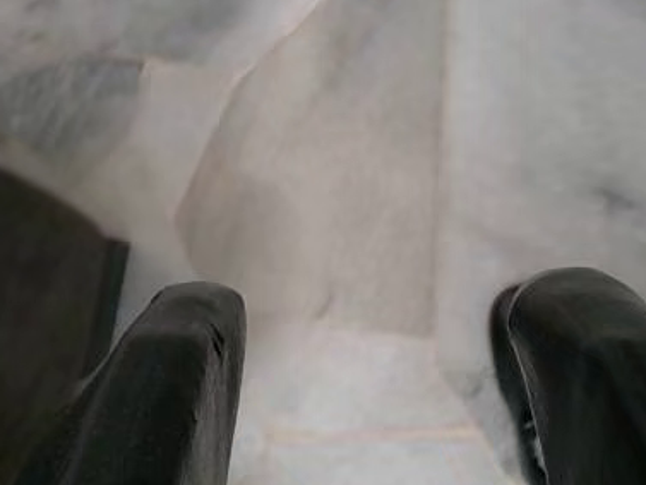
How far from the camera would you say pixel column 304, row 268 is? Around 65.6 centimeters
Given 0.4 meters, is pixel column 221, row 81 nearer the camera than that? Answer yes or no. No
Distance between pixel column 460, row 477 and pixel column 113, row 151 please Around 45.6 centimeters
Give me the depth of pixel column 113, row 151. Around 69.3 centimeters
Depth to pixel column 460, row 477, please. Around 62.9 centimeters
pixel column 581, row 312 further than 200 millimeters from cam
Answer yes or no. No
